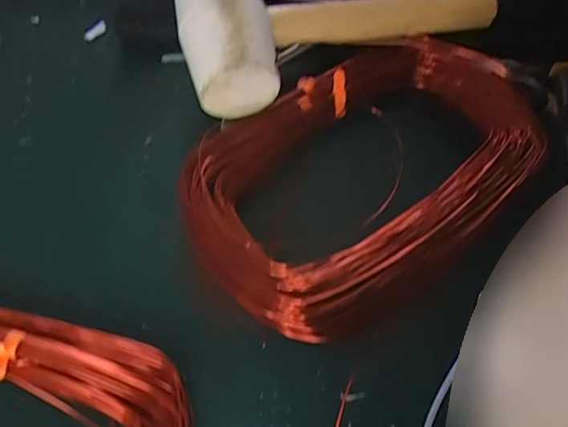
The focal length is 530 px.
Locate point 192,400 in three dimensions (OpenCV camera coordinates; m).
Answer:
(-0.038, 0.078, 0.222)

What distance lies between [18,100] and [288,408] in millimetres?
231

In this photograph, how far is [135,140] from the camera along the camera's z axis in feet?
0.933

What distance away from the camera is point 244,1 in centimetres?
25.4

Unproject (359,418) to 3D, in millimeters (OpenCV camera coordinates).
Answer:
(31, 85, 220)

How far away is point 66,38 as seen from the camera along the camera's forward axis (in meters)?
0.320

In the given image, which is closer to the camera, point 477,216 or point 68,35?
point 477,216

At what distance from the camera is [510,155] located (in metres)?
0.256

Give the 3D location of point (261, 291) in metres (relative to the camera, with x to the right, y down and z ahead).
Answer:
(-0.009, 0.033, 0.223)

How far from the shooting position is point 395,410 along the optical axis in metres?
0.220

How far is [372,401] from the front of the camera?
0.222 m

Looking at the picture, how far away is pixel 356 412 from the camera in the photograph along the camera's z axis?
0.724ft

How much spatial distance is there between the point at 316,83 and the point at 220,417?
0.165 meters

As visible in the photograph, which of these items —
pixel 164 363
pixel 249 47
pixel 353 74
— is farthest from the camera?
pixel 353 74

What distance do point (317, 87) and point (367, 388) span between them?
14.8 cm

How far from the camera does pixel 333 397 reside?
22.3 centimetres

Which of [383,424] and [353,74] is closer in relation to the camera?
[383,424]

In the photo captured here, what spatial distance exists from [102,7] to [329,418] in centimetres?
26.9

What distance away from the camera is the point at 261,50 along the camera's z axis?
0.812 ft

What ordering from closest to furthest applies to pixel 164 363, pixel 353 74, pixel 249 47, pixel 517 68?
1. pixel 164 363
2. pixel 249 47
3. pixel 353 74
4. pixel 517 68

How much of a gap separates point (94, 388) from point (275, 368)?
73 millimetres

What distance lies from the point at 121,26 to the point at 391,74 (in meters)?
0.161

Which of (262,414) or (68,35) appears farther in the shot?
(68,35)
